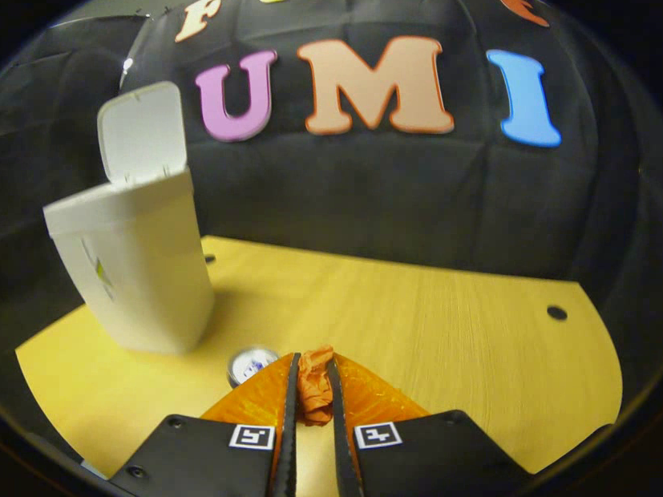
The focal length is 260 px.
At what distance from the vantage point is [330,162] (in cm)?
63.9

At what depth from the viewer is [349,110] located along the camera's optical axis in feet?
1.838

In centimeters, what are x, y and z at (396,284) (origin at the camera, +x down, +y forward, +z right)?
(8.2, 53.4, 13.6)

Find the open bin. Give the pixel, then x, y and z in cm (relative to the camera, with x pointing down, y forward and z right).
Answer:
[139, 272], at (2.9, 25.4, -22.8)

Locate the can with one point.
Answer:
[252, 363]

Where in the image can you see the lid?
(139,135)

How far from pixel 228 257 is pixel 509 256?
745 mm

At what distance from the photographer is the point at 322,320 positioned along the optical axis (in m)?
0.427

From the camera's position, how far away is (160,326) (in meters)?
0.299

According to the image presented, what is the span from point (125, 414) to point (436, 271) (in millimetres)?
681

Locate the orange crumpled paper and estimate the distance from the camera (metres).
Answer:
[314,385], 0.113 metres

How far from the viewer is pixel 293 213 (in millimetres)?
739

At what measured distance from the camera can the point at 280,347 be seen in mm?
363

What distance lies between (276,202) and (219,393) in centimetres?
59.3

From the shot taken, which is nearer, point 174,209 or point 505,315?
point 174,209

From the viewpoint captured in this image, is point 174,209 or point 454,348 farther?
point 454,348

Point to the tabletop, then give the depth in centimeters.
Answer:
[428,329], 39.5 centimeters

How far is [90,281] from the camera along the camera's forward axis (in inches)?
9.48

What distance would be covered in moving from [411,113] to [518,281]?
0.510m

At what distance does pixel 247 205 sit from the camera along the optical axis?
2.543 feet

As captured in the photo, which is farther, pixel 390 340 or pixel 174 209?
pixel 390 340

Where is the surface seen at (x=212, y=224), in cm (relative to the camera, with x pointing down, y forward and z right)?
(-10.0, 84.9, -40.8)
